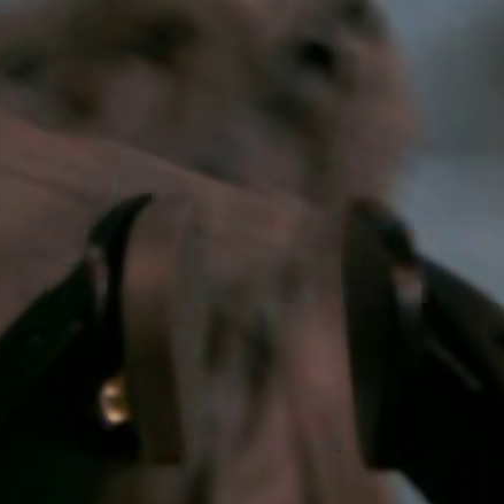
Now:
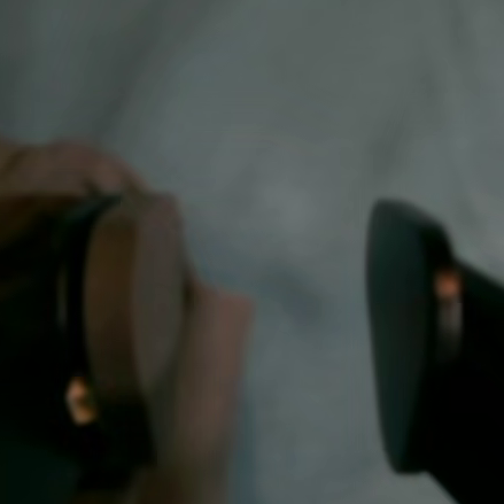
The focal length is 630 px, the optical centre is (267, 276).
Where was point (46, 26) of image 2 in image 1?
out of view
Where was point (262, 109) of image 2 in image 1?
out of view
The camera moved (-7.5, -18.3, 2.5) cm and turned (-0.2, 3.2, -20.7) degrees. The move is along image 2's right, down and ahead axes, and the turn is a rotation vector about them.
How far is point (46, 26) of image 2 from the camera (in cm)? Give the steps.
Same point in image 1: out of view, so can't triangulate
Depth by eye ≈ 19.3 cm
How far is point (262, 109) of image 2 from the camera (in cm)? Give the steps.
Same point in image 1: out of view, so can't triangulate
Depth by eye ≈ 18.7 cm
